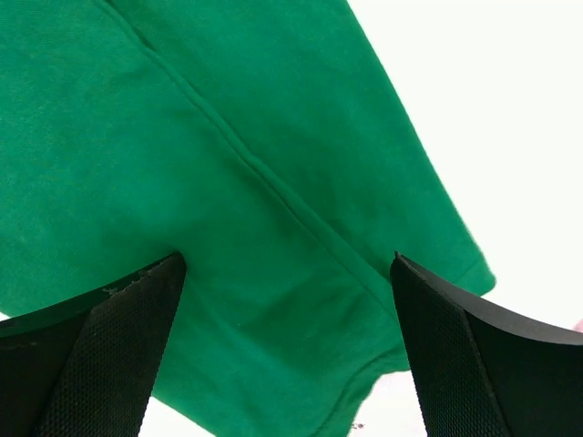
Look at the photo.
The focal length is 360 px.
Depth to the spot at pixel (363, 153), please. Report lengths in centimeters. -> 15.9cm.
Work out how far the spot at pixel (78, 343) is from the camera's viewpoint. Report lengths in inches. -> 3.1in.
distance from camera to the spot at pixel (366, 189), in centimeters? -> 16.4cm.
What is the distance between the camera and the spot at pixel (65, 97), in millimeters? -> 116mm.
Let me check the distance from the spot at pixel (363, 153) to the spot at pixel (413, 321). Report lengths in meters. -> 0.075m.
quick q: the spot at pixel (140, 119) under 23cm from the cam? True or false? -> True.
